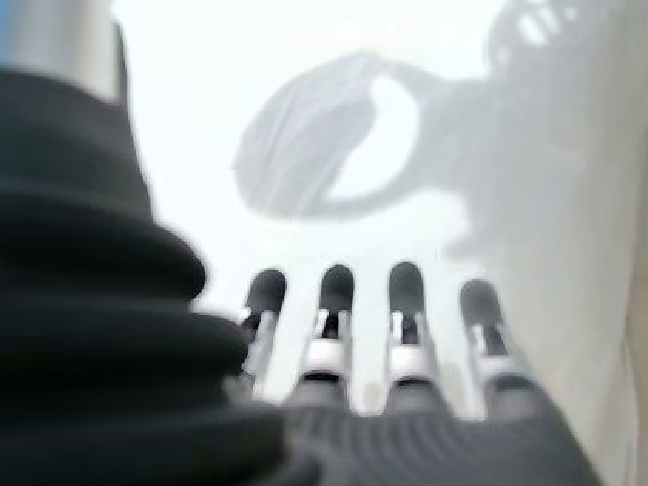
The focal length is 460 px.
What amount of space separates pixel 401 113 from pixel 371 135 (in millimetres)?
22

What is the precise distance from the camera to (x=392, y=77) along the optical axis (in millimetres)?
286

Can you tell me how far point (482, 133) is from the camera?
0.245 metres

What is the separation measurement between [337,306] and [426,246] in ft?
0.336

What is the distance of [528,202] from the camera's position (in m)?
0.232

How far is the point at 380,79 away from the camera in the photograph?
293 millimetres

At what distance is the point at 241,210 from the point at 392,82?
0.131m

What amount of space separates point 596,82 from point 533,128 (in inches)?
1.64

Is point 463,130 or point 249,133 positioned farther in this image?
point 249,133

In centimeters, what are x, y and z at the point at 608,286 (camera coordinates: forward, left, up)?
(23.6, -15.0, -2.3)

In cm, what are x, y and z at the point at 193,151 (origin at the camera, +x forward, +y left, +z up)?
(37.4, 10.4, 7.3)

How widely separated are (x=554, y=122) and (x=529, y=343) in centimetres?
11.5

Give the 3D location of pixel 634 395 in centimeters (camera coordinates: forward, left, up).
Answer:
(27.0, -18.9, -9.3)

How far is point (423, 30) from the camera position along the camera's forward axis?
1.005ft

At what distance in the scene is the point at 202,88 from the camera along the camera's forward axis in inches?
15.59

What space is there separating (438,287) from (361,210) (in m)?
0.064

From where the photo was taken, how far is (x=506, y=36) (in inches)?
10.06

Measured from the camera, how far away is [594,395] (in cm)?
23.1

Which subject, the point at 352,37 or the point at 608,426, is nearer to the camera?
the point at 608,426

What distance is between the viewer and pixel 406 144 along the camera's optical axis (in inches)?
10.34
